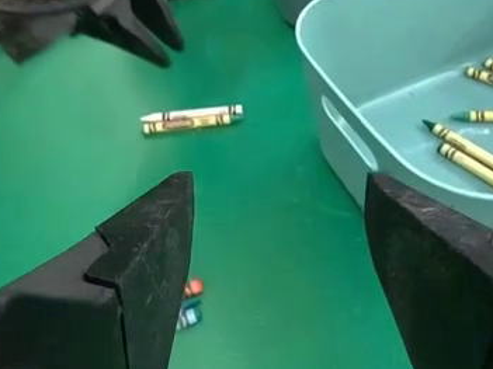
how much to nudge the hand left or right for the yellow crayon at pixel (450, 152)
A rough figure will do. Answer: 15 centimeters to the right
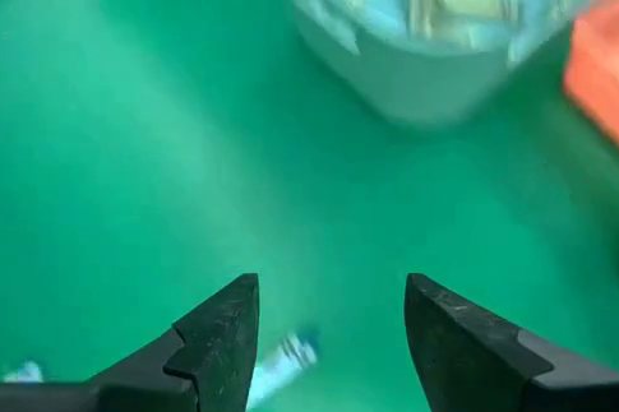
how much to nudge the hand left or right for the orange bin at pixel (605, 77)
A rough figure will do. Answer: 16 centimeters to the right
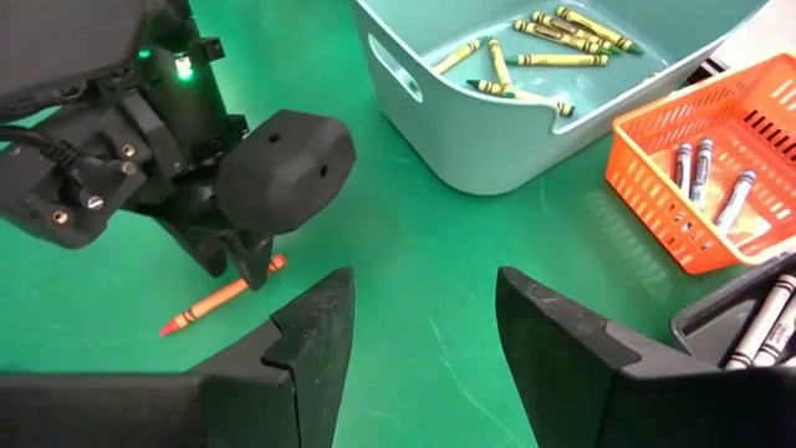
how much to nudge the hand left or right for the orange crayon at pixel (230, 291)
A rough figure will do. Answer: 12 centimeters to the left
